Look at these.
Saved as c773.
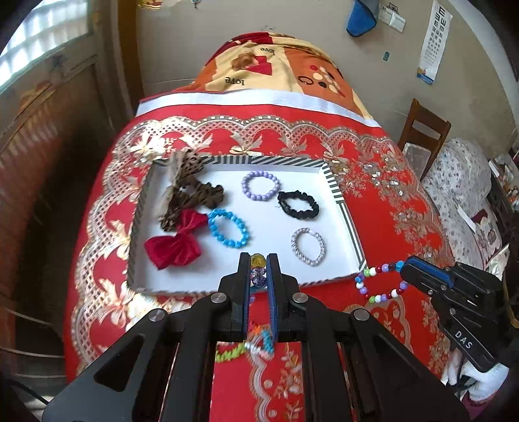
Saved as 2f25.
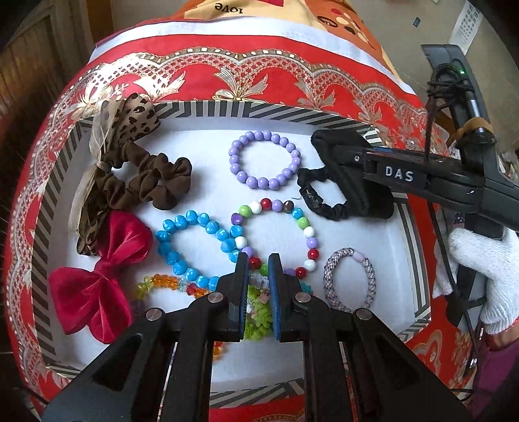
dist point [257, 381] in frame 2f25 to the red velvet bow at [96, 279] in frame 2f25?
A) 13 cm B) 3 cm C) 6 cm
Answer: A) 13 cm
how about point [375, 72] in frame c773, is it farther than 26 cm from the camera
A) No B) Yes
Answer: B) Yes
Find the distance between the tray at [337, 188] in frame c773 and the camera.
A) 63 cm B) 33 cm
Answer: B) 33 cm
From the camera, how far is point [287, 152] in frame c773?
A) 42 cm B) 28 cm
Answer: A) 42 cm
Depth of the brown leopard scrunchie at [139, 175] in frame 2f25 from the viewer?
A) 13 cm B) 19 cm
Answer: A) 13 cm
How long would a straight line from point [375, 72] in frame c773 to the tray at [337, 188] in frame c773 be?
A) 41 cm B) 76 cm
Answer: B) 76 cm
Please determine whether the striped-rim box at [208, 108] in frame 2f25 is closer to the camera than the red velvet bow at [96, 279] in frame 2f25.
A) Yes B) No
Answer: B) No
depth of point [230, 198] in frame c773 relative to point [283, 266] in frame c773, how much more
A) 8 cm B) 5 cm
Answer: B) 5 cm
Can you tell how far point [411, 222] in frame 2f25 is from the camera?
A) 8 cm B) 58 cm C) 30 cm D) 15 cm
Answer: D) 15 cm
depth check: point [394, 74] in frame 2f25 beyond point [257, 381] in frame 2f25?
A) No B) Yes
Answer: B) Yes
